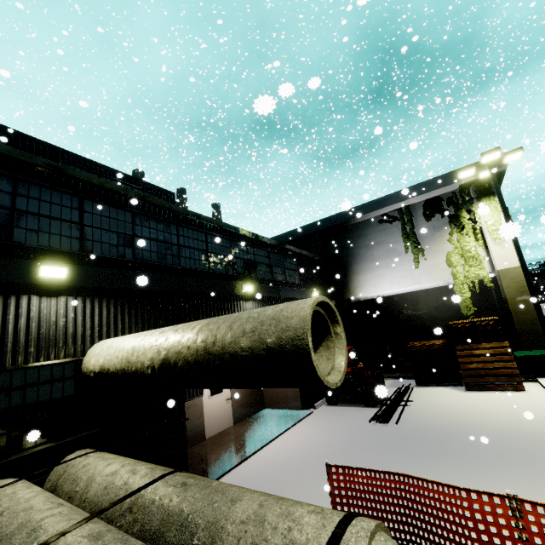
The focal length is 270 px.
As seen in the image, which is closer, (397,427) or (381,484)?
(381,484)

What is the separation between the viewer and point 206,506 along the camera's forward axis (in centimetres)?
292

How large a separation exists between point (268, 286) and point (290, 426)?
5483mm

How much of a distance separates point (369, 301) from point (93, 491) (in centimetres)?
2048

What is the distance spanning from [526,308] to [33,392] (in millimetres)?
18443

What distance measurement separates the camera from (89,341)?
587 centimetres

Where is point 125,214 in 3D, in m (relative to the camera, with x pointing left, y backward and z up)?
(3.98, -7.39, 1.58)

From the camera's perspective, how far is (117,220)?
7148 mm

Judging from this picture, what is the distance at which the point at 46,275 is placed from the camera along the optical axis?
537 centimetres

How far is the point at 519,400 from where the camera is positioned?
9734 mm

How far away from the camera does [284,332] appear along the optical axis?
3020 millimetres

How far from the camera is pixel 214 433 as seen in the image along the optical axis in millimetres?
10305

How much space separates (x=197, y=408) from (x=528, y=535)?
29.8ft

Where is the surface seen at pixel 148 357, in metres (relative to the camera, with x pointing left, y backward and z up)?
(1.99, -4.39, -1.36)

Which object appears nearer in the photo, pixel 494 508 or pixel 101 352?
pixel 494 508

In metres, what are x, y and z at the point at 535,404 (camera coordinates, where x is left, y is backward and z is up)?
(-8.89, -9.23, -4.45)

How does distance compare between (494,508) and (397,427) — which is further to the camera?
(397,427)

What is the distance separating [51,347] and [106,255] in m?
2.35

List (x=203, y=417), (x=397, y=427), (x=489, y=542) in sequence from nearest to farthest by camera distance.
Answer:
(x=489, y=542)
(x=397, y=427)
(x=203, y=417)

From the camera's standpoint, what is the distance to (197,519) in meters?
2.83

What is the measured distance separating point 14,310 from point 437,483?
7462mm

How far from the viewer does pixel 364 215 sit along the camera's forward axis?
17672 mm

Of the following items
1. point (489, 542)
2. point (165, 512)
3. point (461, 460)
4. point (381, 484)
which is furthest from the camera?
point (461, 460)
